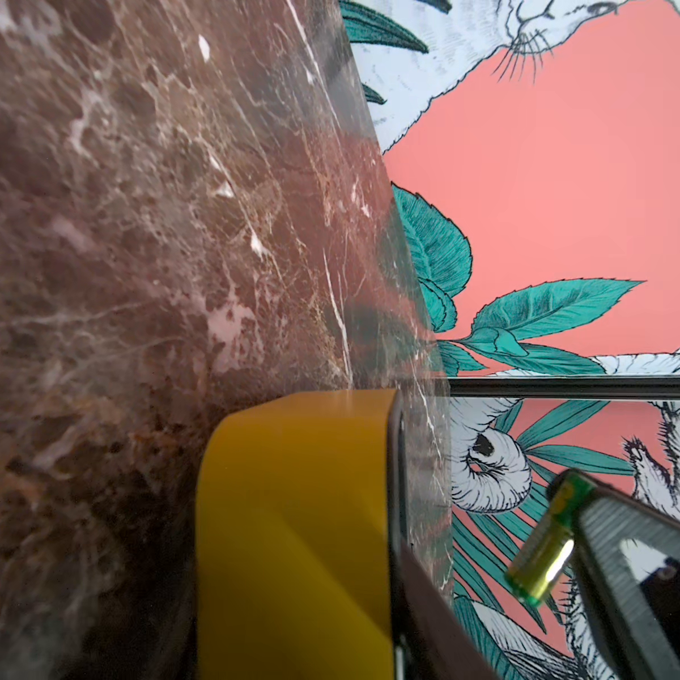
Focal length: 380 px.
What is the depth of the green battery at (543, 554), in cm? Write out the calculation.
True size ≈ 4.9 cm
Opposite edges: (517, 598), (590, 480)
Apparent size = √((590 − 517)² + (598 − 480)²) = 139 px
Distance from the camera = focal length × true size / apparent size = 380 × 4.9 / 139 = 13.4 cm
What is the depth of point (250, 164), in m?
0.14
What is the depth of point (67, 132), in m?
0.08
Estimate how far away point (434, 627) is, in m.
0.06
